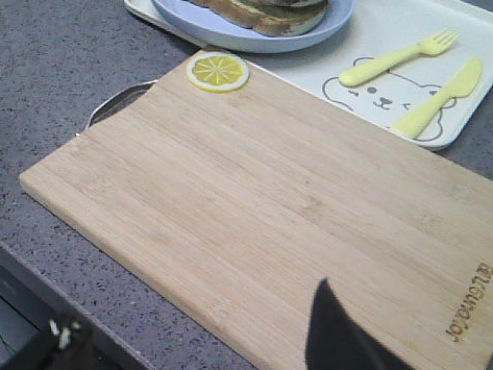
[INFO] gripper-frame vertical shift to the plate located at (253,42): up by 0.044 meters
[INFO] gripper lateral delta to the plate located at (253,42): right by 0.057 meters
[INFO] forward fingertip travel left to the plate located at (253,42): 0.406 meters
